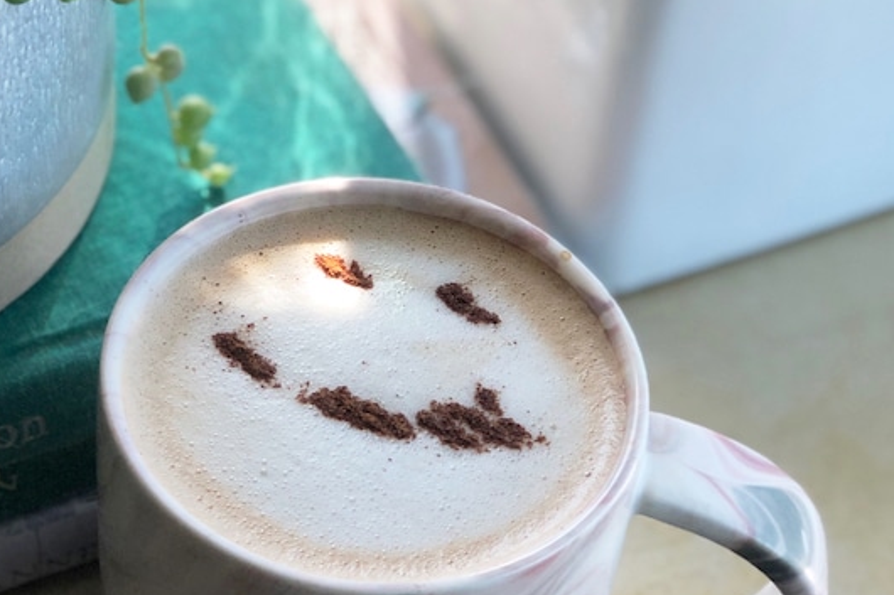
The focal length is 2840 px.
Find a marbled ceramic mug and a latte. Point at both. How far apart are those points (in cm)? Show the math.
Marbled ceramic mug: pixel (321, 567), depth ≈ 41.4 cm
Latte: pixel (371, 393), depth ≈ 44.3 cm
Offset across the image ≈ 2.4 cm
Depth offset = 44.3 − 41.4 = 2.9 cm
Total distance = √(offset across the image² + depth offset²) = √(2.4² + 2.9²) = 3.8 cm
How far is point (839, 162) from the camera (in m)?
0.567
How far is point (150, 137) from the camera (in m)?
0.538
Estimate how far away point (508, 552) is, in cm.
41.7
